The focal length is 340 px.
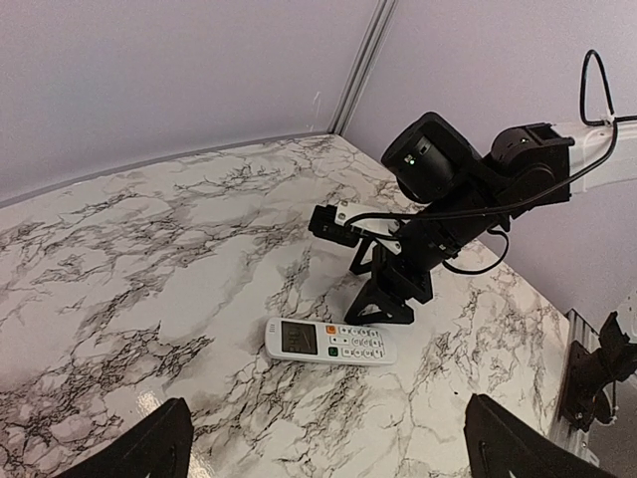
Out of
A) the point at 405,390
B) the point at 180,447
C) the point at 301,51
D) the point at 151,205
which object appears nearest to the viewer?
the point at 180,447

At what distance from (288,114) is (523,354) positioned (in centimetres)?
65.5

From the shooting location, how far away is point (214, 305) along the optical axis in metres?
0.345

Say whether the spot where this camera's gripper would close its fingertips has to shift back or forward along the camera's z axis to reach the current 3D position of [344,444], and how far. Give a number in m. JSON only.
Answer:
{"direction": "forward", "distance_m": 0.184}

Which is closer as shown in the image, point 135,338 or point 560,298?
point 135,338

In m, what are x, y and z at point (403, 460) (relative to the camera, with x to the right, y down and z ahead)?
(0.077, 0.210, 0.278)

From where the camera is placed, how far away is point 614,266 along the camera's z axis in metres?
0.510

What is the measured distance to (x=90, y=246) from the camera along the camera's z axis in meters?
0.336

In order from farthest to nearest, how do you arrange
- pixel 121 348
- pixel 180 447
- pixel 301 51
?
pixel 301 51, pixel 121 348, pixel 180 447

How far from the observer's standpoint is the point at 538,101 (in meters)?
0.526

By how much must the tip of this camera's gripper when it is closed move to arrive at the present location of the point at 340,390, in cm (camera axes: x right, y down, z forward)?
(1.5, 9.3, 22.7)

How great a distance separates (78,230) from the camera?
1.129 feet

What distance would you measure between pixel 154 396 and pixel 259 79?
55.8 cm

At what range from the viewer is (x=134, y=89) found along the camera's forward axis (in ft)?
1.356

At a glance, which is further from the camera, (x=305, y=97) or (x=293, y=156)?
(x=305, y=97)

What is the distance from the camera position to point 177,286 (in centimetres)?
34.5

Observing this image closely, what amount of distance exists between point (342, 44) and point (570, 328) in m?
0.780

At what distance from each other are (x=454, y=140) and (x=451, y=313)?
0.283 meters

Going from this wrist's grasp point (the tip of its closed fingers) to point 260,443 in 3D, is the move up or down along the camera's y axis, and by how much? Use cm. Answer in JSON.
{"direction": "down", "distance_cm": 11.8}

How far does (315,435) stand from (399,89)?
2.373 feet

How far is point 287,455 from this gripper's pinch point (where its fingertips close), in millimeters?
209

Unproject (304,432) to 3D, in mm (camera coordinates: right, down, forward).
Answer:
(-19, 170, 275)

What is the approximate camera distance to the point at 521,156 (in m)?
0.240

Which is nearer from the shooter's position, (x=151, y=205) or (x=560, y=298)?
(x=151, y=205)

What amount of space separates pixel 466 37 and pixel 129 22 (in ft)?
2.057

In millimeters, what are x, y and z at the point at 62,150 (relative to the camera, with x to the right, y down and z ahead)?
(-387, -141, 379)

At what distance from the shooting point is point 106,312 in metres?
0.289
